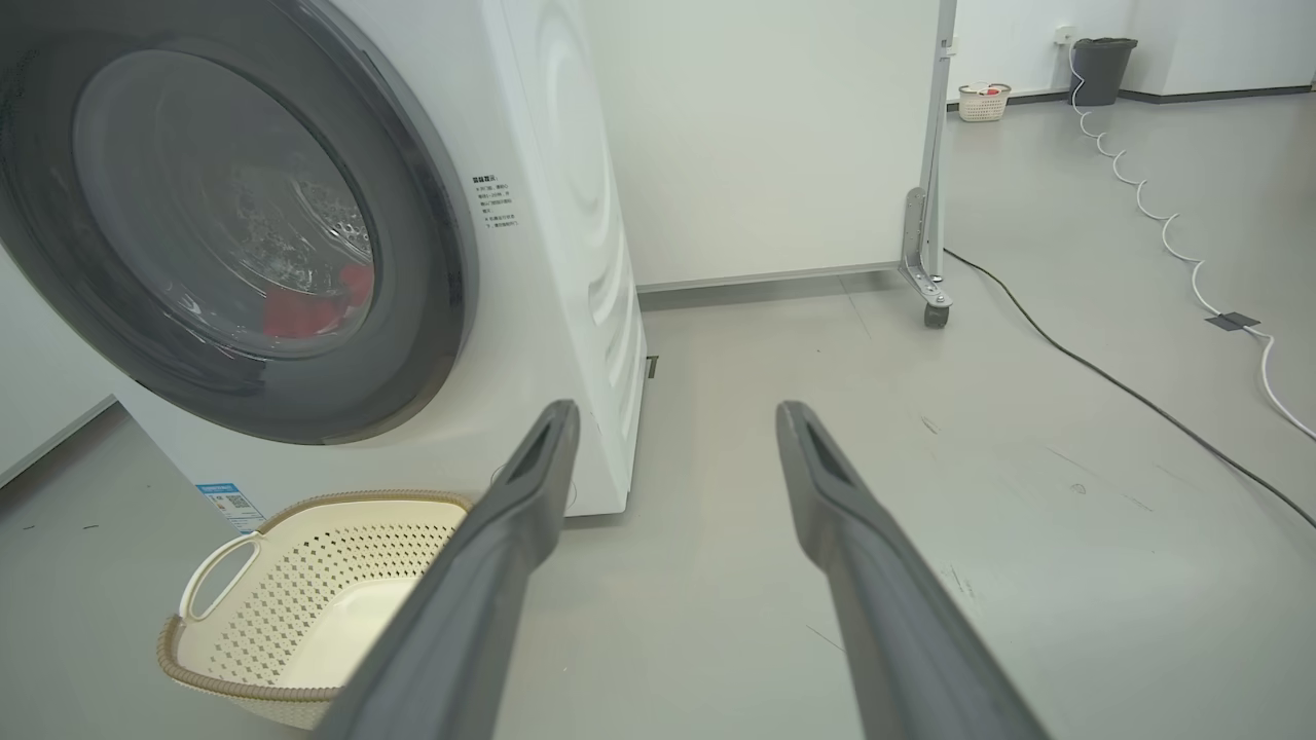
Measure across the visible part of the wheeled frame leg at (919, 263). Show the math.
Physical span ≈ 25.0 cm
Endpoints: (906, 204), (935, 327)
Span in pixels = √((935 - 906)² + (327 - 204)²) = 126 px
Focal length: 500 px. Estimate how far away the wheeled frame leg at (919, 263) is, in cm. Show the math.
Depth = focal length · physical span / span in pixels = 500 · 25.0 / 126 = 99.2 cm
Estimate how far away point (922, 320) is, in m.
0.995
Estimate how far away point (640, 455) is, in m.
0.791
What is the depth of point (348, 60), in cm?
36.2
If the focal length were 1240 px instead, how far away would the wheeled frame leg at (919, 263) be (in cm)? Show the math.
Depth = focal length · physical span / span in pixels = 1240 · 25.0 / 126 = 246.0 cm
